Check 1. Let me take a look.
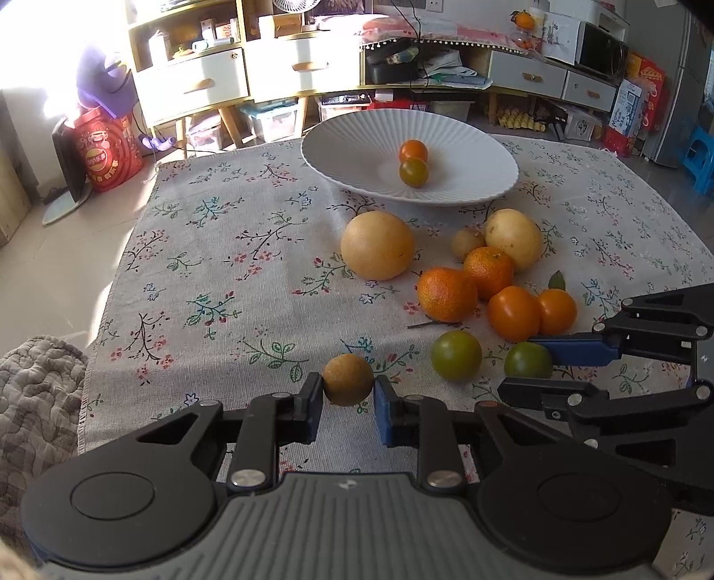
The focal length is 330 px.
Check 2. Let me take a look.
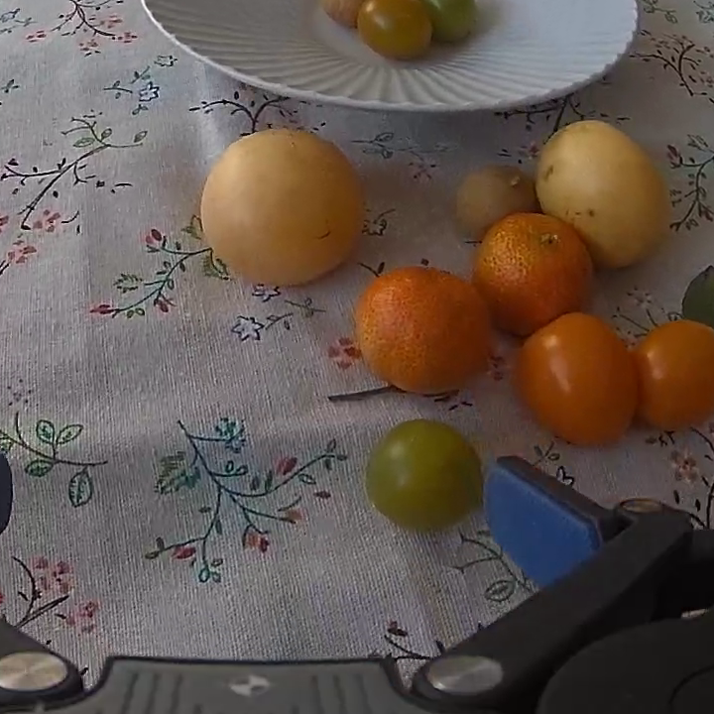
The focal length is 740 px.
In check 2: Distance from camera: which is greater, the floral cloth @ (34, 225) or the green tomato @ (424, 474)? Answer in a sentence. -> The floral cloth, it's more distant.
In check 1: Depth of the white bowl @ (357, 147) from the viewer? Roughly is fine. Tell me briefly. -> Somewhere near 13in.
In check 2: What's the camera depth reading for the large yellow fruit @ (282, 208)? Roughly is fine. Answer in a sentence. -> The camera is 8in from the large yellow fruit @ (282, 208).
